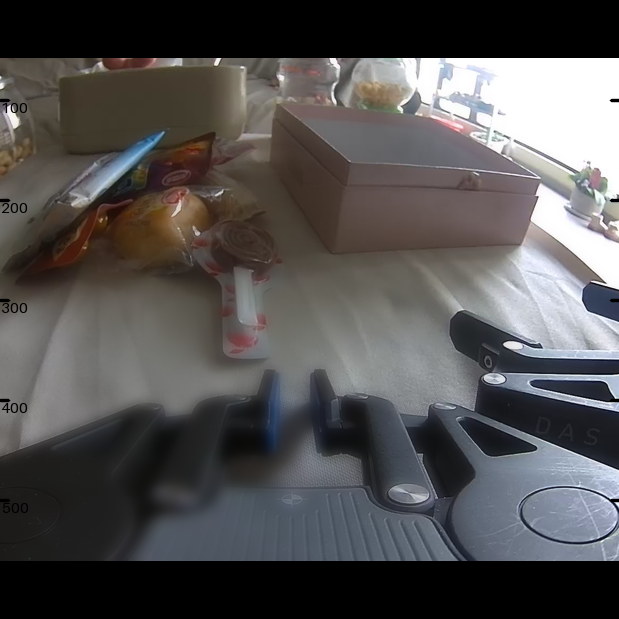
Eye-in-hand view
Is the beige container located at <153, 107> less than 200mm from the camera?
no
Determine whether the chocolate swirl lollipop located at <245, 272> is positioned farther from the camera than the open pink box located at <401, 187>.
no
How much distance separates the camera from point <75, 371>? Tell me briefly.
Close to 161mm.
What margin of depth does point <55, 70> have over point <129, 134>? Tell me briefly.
1050mm, approximately.
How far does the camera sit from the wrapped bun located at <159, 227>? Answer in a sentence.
The depth is 220mm.
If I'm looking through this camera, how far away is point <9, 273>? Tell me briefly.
Approximately 209mm.
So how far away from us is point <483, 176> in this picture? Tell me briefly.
286mm, roughly.
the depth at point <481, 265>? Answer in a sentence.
I'd say 290mm.
